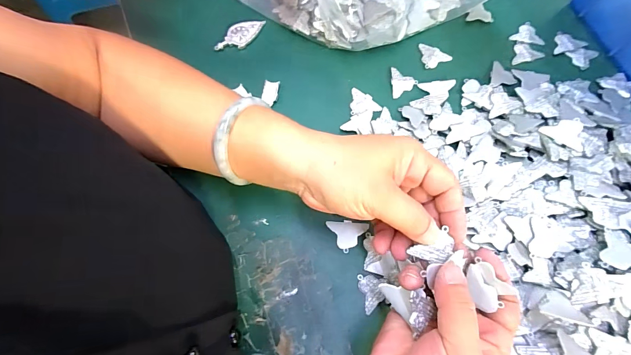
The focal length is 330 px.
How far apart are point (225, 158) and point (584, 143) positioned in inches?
12.09

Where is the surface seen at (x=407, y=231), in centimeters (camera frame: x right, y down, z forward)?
(5.9, 3.4, 21.3)

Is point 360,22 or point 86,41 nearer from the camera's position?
point 86,41

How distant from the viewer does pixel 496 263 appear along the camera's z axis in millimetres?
225

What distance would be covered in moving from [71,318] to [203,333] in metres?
0.065

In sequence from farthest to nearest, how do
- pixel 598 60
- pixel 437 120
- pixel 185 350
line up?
pixel 598 60 → pixel 437 120 → pixel 185 350

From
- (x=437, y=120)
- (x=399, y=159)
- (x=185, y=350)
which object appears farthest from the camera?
(x=437, y=120)

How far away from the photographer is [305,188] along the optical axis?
228 mm

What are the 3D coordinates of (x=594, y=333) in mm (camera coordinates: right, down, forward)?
(194, 109, 230)

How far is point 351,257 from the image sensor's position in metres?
0.284

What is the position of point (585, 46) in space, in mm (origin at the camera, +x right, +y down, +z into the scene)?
(288, -140, 353)

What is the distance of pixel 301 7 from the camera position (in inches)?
13.88

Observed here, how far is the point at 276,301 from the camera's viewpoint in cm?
27.4

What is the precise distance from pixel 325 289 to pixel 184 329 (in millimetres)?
132

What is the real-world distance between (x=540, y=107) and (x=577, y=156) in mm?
57

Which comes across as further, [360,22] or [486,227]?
[360,22]

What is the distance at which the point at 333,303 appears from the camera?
276mm

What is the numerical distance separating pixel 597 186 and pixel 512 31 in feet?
0.634

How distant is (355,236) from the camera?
0.942ft

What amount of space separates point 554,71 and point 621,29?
69mm

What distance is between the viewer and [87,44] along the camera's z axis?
0.245 meters

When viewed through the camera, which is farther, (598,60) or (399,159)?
(598,60)

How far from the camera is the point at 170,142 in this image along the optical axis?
26.1 cm
